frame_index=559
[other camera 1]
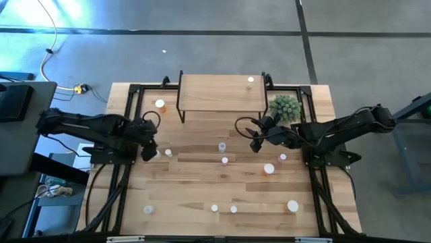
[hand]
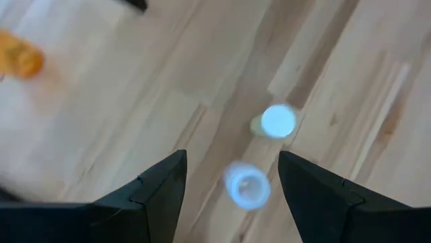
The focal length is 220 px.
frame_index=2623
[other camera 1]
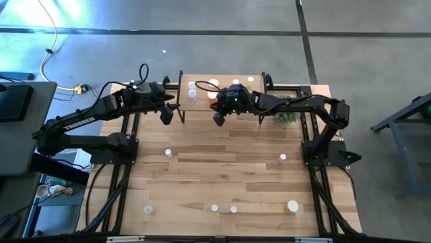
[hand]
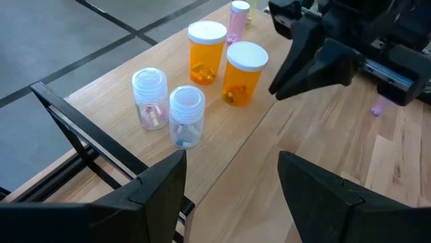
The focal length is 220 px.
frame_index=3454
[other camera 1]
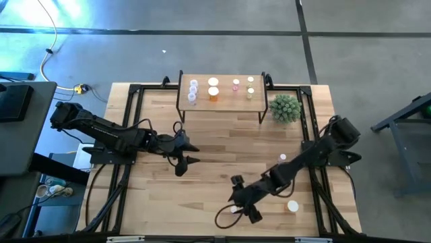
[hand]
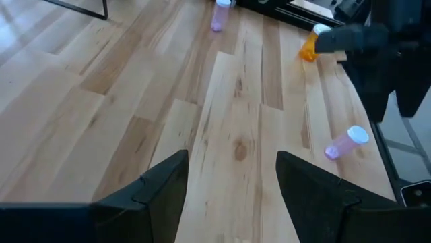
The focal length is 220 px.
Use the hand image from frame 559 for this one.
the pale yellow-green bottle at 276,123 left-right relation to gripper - right
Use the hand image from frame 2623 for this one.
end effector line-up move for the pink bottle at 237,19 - right: 1.9 cm and up: 9.1 cm
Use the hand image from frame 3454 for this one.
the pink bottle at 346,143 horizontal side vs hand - right
